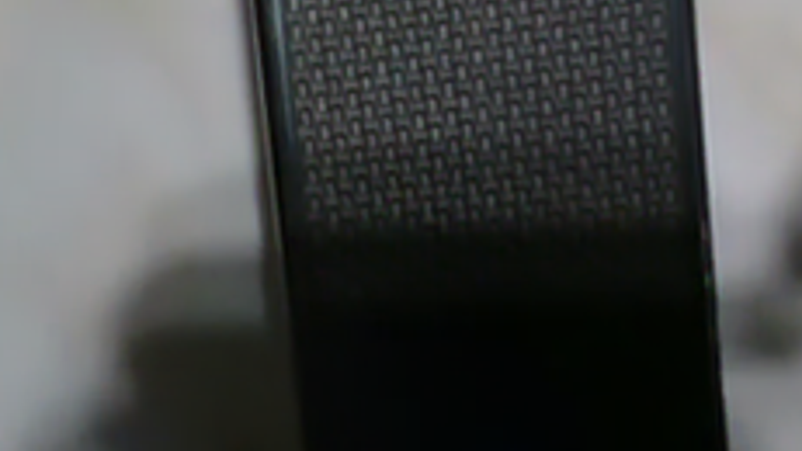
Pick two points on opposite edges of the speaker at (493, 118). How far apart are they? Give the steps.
Physical size ~ 5.8 cm
Endpoints: (266, 135), (696, 103)
Size in the image = sqrt((696 - 266)**2 + (135 - 103)**2) = 431 px
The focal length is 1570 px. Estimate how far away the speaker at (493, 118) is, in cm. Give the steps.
Distance from the camera = focal length * physical size / size in the image = 1570 * 5.8 / 431 = 21.1 cm
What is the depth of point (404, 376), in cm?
21.9
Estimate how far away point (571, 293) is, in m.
0.216
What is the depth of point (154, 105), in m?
0.271
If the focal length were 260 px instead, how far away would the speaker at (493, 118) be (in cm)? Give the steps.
Distance from the camera = focal length * physical size / size in the image = 260 * 5.8 / 431 = 3.5 cm
